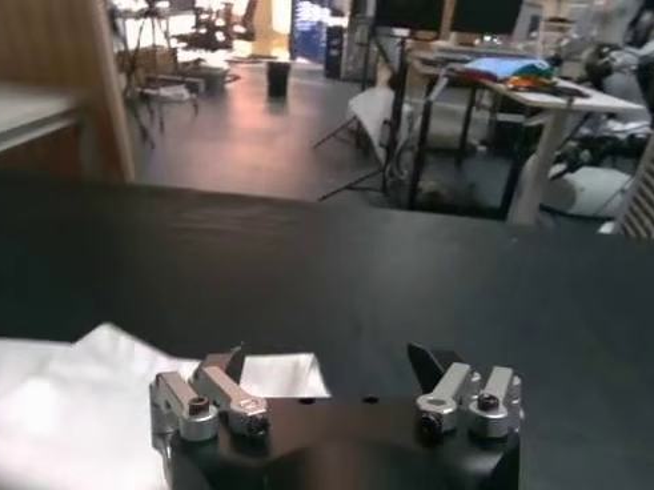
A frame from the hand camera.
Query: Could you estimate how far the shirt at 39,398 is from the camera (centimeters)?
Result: 28.9 cm
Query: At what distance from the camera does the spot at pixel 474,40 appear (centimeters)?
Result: 373.5 cm
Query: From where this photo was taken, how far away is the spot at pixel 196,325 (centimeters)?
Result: 36.8 cm
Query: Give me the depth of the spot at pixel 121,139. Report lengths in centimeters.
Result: 108.3 cm
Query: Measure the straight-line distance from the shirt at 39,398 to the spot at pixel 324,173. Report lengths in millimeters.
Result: 2766 mm
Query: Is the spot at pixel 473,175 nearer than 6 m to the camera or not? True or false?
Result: true
